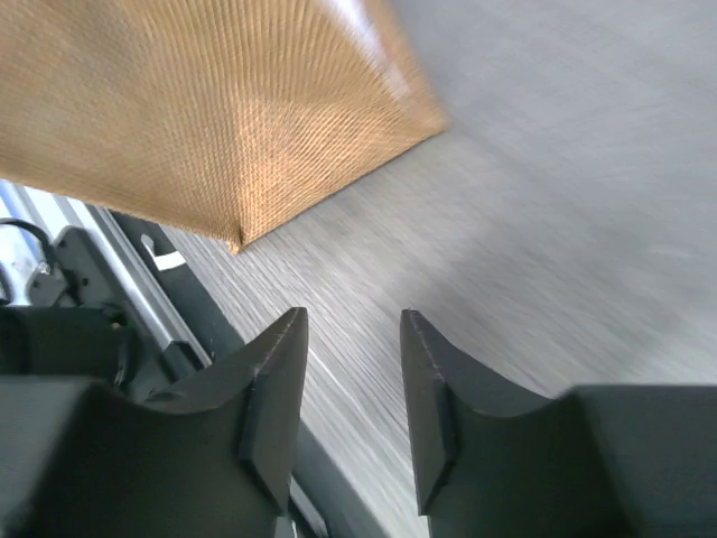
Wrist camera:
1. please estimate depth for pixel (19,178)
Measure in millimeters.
Roughly 143 mm from the viewpoint.
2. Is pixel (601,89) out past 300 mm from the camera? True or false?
false
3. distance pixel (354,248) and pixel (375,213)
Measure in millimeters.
The distance is about 20 mm.
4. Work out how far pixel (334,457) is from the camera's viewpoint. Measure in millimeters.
About 215 mm.
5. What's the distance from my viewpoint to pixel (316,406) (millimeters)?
About 222 mm.
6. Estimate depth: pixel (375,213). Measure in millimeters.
Estimated at 219 mm.
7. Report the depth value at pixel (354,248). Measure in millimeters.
222 mm, roughly.
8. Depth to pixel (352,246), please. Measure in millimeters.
223 mm, roughly.
